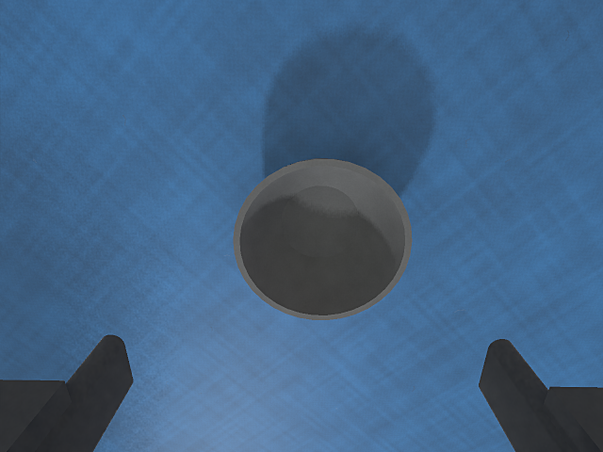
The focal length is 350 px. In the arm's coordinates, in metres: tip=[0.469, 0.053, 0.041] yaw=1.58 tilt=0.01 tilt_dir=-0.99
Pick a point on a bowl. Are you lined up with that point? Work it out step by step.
Bowl: pixel (322, 239)
Spot straight below the gripper: (307, 227)
Error right in the image ≈ 0.008 m
Error up in the image ≈ -0.007 m
Image right, in the arm's axes = (cos(yaw), sin(yaw)) = (cos(1.58), sin(1.58)) = (-0.009, 1.000)
Image up, in the arm's axes = (-sin(yaw), cos(yaw)) = (-1.000, -0.009)
Move = error right × image right + error up × image up = 0.008 × (-0.009, 1.000) + (-0.007) × (-1.000, -0.009) = (0.007, 0.008) m
Goal = tip + move = (0.469, 0.053) + (0.007, 0.008) = (0.476, 0.061) m
Distance to move = √(0.007² + 0.008²) = 0.011 m
Lined up (within 0.02 m)? 0.011 < 0.02, so yes
